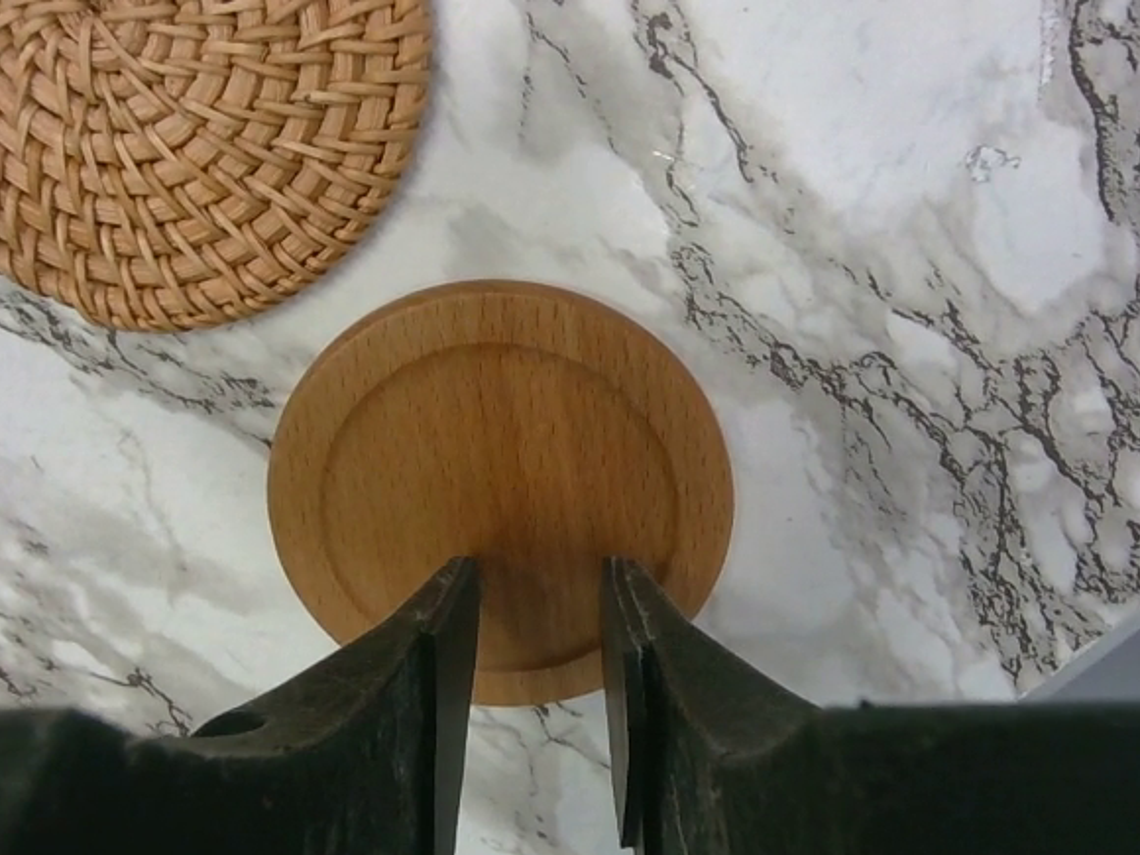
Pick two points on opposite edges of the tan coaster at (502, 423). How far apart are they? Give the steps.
Real span ≈ 8.8 cm
Opposite edges: (293, 395), (715, 579)
Span in pixels = √((715 - 293)² + (579 - 395)²) = 460 px
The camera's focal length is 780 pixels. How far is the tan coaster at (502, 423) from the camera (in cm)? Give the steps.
Distance = focal length × real span / span in pixels = 780 × 8.8 / 460 = 14.9 cm
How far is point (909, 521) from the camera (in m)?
0.16
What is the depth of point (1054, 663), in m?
0.18
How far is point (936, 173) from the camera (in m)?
0.13
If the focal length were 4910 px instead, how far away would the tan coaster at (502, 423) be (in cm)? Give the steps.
Distance = focal length × real span / span in pixels = 4910 × 8.8 / 460 = 93.9 cm
